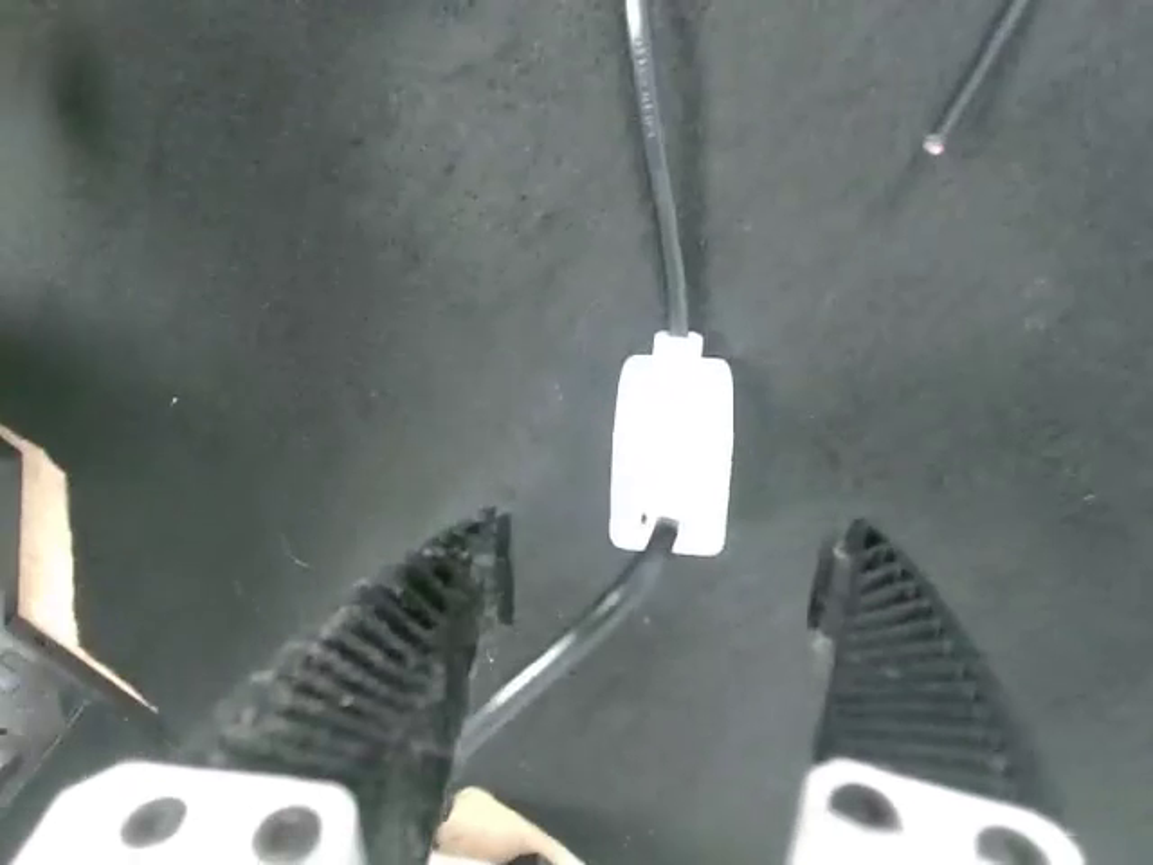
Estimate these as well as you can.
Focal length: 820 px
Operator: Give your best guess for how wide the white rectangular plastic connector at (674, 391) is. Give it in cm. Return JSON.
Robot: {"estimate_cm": 3.1}
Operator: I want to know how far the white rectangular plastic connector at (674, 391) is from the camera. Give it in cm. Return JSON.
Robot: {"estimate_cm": 20.6}
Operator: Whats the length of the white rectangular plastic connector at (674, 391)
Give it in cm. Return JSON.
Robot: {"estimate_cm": 4.6}
